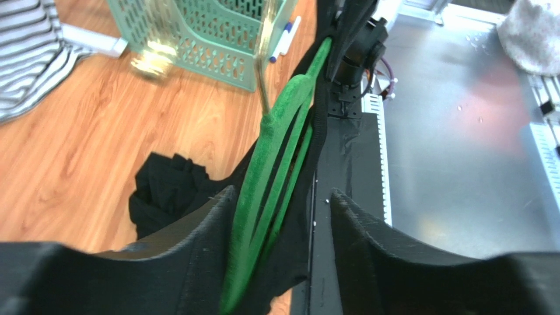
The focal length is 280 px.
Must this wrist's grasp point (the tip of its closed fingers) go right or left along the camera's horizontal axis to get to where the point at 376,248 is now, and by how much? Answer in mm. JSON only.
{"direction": "right", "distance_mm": 26}

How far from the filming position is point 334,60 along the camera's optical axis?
0.753ft

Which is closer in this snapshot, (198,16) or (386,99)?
(198,16)

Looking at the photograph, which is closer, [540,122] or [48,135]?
[48,135]

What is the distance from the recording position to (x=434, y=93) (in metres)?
0.610

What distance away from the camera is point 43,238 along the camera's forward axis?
1.249 ft

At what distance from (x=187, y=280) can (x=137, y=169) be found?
16.53 inches

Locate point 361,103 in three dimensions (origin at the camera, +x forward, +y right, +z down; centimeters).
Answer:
(56.1, 15.3, -11.3)

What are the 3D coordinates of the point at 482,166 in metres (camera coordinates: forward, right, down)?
(0.544, 0.384, 0.011)

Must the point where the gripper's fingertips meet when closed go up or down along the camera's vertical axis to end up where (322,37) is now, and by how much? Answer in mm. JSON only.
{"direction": "up", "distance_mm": 114}

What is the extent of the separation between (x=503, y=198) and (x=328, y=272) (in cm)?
36.6

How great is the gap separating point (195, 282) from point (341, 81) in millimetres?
520

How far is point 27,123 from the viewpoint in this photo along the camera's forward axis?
446 millimetres

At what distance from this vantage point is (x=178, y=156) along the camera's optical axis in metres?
0.443

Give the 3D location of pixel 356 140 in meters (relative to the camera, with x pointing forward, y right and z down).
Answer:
(0.524, 0.133, -0.037)

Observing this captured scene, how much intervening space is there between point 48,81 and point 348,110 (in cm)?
52.7

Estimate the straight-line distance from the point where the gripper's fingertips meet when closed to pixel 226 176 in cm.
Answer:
32.3

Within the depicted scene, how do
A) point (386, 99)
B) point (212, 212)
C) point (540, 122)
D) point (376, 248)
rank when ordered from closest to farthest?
point (376, 248) < point (212, 212) < point (386, 99) < point (540, 122)

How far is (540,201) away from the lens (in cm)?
52.6

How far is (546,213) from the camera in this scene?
0.517m

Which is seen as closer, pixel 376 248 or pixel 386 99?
pixel 376 248

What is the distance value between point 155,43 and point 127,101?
0.115 metres

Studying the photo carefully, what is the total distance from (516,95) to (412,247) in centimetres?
77.8

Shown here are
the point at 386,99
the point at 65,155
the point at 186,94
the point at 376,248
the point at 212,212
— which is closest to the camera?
the point at 376,248

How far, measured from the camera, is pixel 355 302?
0.318 feet

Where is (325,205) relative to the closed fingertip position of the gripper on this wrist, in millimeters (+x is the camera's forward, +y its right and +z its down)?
(313, 69, 55)

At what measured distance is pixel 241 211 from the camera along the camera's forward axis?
0.137 metres
